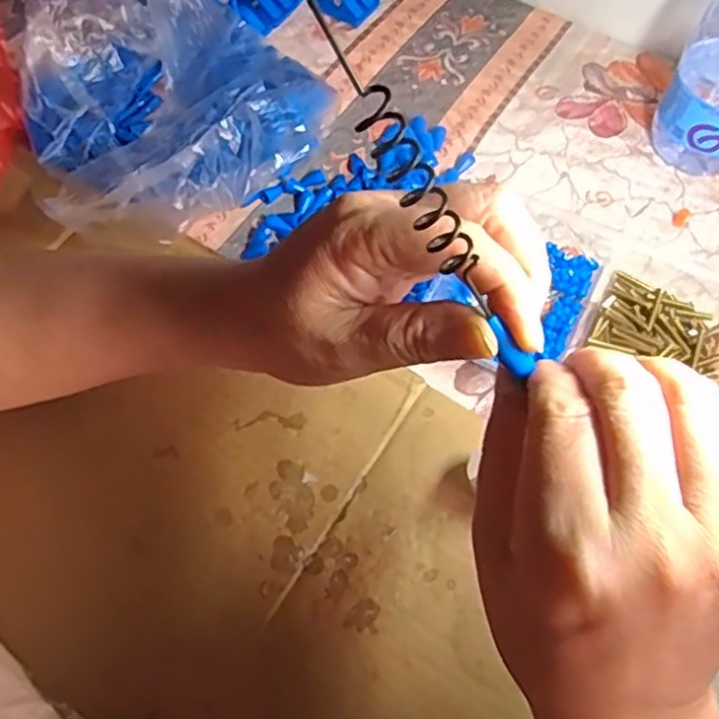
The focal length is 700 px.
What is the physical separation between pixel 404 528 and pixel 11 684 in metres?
0.178

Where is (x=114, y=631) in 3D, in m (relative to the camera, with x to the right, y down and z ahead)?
(-0.115, 0.127, 0.344)

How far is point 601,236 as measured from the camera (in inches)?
16.95

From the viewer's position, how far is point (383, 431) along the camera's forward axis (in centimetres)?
37.9

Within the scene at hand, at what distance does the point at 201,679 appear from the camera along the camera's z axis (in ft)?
1.089

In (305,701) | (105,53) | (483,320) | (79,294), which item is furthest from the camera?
(105,53)

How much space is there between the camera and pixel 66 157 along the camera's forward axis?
44.5 cm

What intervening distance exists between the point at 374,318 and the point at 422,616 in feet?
0.580

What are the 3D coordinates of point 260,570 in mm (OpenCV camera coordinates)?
(-48, 102, 351)

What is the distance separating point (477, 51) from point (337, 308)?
0.368m

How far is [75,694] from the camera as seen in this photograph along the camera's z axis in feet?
1.098

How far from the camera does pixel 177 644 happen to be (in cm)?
33.9

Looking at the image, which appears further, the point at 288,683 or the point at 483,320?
the point at 288,683

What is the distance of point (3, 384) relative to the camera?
30.6cm

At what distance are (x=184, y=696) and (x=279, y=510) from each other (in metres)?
0.090

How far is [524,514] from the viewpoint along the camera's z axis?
0.188 meters

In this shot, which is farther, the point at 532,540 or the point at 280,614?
the point at 280,614

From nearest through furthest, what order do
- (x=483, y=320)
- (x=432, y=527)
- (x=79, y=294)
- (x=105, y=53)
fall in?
(x=483, y=320)
(x=79, y=294)
(x=432, y=527)
(x=105, y=53)

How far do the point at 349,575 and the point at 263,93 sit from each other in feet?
0.964

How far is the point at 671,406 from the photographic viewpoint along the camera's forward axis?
18.6 centimetres

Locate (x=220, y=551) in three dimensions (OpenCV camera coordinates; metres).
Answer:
(-0.068, 0.094, 0.355)

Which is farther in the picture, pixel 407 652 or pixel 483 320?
pixel 407 652

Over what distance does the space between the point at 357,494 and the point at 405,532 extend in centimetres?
3.1
